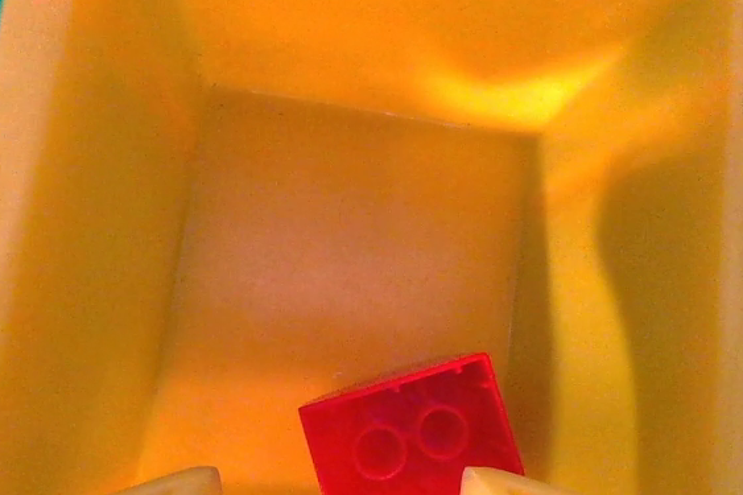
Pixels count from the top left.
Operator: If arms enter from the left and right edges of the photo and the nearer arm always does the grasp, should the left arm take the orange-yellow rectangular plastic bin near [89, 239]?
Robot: yes
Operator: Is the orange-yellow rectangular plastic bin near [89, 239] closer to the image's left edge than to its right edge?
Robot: yes
